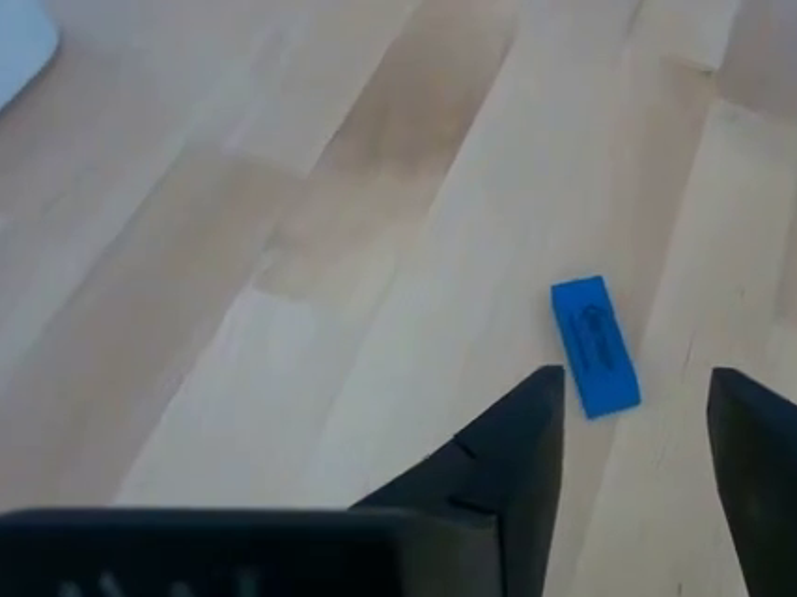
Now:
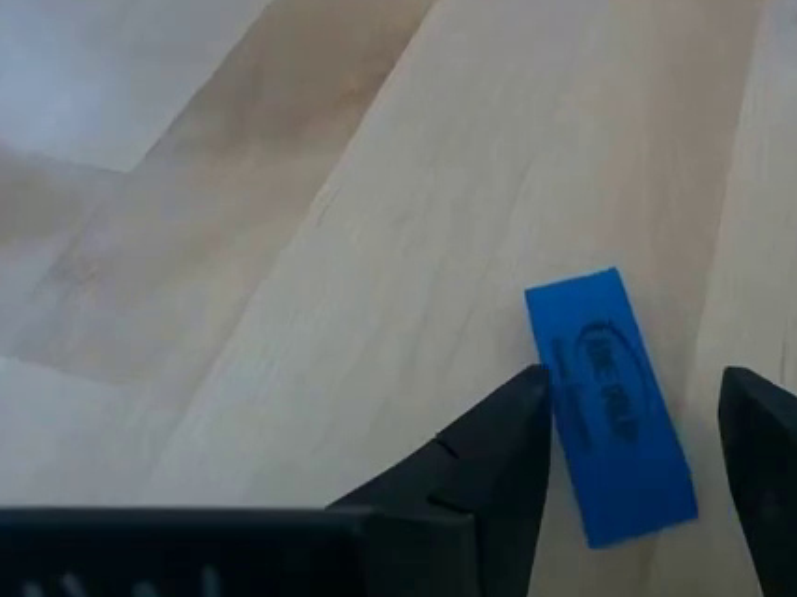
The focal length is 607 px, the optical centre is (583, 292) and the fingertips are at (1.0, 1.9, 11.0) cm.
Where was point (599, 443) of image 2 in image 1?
[596, 371]
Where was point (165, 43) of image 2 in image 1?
[313, 75]
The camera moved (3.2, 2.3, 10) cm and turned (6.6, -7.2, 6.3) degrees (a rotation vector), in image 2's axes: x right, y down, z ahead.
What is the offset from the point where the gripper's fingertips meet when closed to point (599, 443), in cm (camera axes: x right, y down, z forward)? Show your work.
Match in image 1: (596, 371)
Lens distortion: small
Corrected for the turn = (596, 371) rotated by (-6.6, 7.2, -6.3) degrees = (687, 439)
Disparity in x = 687 − 599 = 88 px
Pixels from centre = 687 − 583 = 104 px
Depth = (focal length × move right − pixels from centre × move ahead) ÷ disparity = (607 × 3.2 − 104 × 10) ÷ 88 = (1942.4 − 1040) ÷ 88 = 902.4 ÷ 88 = 10.3 cm
Right of the camera = (x − centre x) × depth ÷ focal length = (599 − 583) × 10.3 ÷ 607 = 0.3 cm
Down from the camera = (y − centre y) × depth ÷ focal length = (443 − 292) × 10.3 ÷ 607 = 2.6 cm
Offset = (right, down, depth) − fingertips = (0.3, 2.6, 10.3) − (1.0, 1.9, 11.0) = (-0.7, 0.7, -0.7) cm
Between the fingers? yes
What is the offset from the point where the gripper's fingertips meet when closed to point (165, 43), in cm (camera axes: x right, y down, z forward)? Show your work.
Match in image 1: (313, 75)
Lens distortion: small
Corrected for the turn = (313, 75) rotated by (-6.6, 7.2, -6.3) degrees = (390, 183)
Disparity in x = 390 − 165 = 225 px
Pixels from centre = 390 − 583 = -193 px
Depth = (focal length × move right − pixels from centre × move ahead) ÷ disparity = (607 × 3.2 − (-193) × 10) ÷ 225 = (1942.4 − (-1930)) ÷ 225 = 3872.4 ÷ 225 = 17.2 cm
Right of the camera ≈ -12.1 cm
Down from the camera ≈ -7.2 cm
Offset = (right, down, depth) − fingertips = (-12.1, -7.2, 17.2) − (1.0, 1.9, 11.0) = (-13.1, -9.1, 6.2) cm
Between the fingers? no
